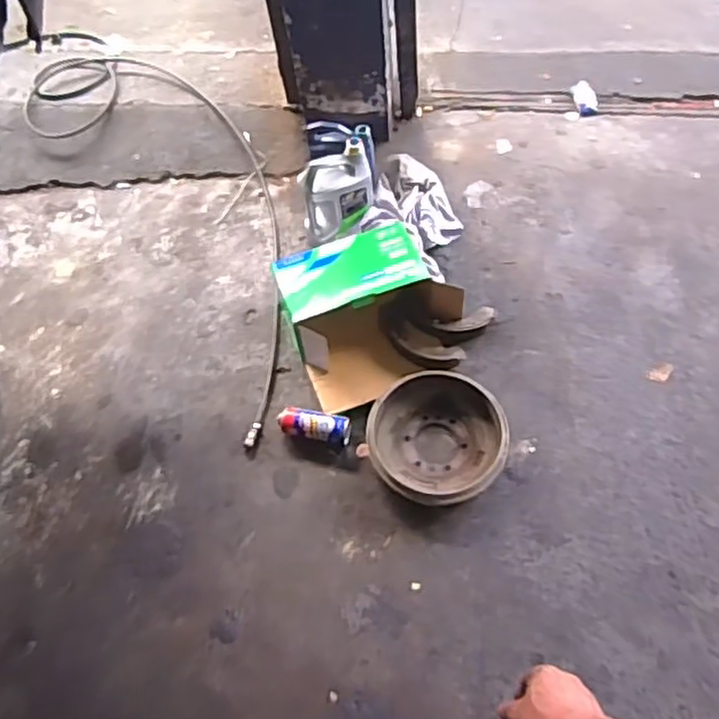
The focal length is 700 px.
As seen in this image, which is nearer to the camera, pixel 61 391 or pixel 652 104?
pixel 61 391

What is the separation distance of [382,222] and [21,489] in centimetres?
115.8

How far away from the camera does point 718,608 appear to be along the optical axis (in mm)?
1529

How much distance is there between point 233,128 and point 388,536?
1.47 m

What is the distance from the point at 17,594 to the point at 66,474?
0.29m

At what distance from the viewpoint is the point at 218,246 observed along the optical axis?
2.17 metres

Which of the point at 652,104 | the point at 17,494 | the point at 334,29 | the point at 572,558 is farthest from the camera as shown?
the point at 652,104

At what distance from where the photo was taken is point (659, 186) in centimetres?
211.8

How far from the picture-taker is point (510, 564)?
5.279 feet

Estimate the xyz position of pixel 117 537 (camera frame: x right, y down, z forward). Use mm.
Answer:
(-574, 420, 1701)

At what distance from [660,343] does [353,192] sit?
0.94m

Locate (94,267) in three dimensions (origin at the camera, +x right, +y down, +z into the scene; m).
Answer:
(-0.819, -0.289, 2.161)

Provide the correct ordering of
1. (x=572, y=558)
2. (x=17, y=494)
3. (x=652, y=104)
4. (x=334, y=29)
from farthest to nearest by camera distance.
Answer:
(x=652, y=104), (x=334, y=29), (x=17, y=494), (x=572, y=558)

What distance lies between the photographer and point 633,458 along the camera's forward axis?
5.619 ft

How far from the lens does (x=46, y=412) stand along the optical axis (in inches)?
73.46

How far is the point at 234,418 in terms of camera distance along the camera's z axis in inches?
72.11

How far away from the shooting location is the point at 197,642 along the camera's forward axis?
1564mm

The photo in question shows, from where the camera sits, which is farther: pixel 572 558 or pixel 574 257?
pixel 574 257

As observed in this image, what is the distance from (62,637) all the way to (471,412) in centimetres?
107.6

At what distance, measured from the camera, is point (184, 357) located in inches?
77.21

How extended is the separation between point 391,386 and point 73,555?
85.6cm

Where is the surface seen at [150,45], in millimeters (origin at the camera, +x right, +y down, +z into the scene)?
(-802, -1205, 2616)

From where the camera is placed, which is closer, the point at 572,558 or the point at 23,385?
the point at 572,558
